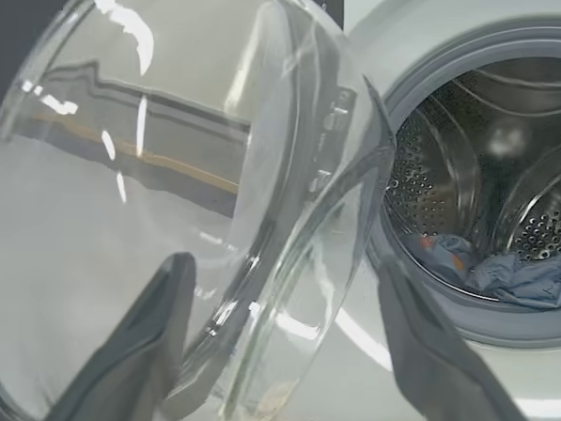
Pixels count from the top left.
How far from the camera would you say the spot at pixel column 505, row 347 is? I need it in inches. about 20.3 inches
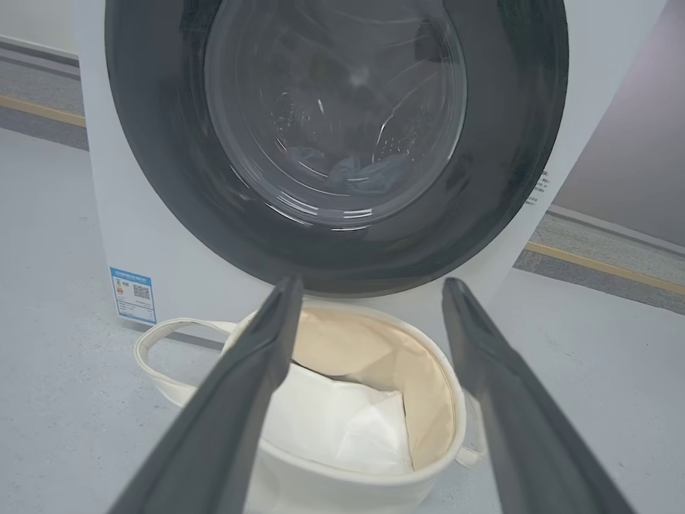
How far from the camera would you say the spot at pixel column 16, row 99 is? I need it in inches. about 51.6 inches
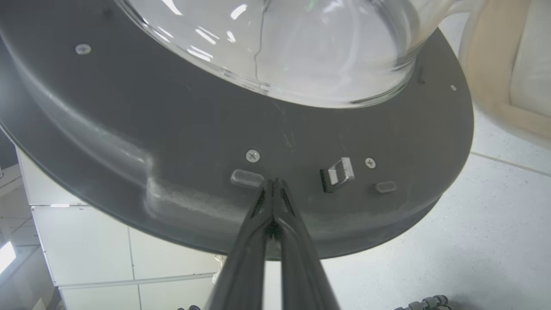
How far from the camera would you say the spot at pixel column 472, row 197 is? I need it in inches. about 17.2 inches
